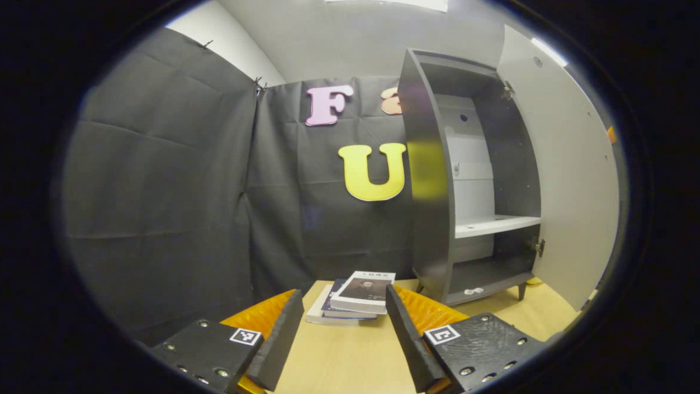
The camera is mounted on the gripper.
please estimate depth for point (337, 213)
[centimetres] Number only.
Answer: 96.1
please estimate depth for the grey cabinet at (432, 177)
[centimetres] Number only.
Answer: 49.4
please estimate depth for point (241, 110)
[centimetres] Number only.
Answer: 89.3
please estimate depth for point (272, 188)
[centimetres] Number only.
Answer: 94.5
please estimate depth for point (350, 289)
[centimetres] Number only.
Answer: 57.7
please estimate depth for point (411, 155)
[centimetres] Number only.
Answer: 69.8
